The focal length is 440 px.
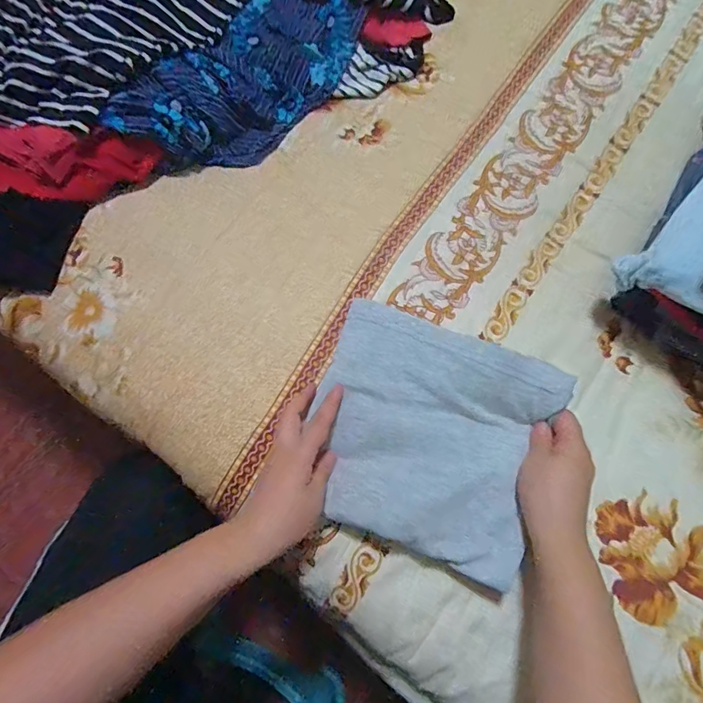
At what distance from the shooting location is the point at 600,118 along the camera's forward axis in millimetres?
531

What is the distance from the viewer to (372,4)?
561 mm

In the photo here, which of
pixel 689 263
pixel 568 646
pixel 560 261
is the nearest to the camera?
pixel 568 646

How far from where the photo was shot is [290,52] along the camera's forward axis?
54.5 cm

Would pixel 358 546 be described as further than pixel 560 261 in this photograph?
No

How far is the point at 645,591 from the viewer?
0.39 meters

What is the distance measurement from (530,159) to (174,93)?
0.41 meters

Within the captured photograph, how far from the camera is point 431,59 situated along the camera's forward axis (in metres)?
0.57

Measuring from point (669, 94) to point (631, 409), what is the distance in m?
0.40

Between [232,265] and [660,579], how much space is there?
503 mm

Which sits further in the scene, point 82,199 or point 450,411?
point 82,199

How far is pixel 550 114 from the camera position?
0.53 metres

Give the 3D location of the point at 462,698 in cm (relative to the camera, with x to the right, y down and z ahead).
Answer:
(9.5, 29.6, 38.0)

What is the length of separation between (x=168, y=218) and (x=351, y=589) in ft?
1.41

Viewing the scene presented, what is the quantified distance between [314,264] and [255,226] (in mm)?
87

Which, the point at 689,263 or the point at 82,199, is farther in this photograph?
the point at 82,199

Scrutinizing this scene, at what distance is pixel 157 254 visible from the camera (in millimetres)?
488

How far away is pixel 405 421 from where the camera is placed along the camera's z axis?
0.40 metres

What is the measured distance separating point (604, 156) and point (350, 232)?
31.6cm

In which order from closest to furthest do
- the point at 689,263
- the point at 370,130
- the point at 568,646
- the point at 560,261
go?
the point at 568,646 < the point at 689,263 < the point at 560,261 < the point at 370,130

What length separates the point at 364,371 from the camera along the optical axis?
1.370 ft

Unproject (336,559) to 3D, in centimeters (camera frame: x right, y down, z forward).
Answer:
(-1.4, 19.1, 40.8)

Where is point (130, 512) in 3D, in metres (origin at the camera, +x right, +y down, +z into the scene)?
(-0.230, 0.168, 0.463)
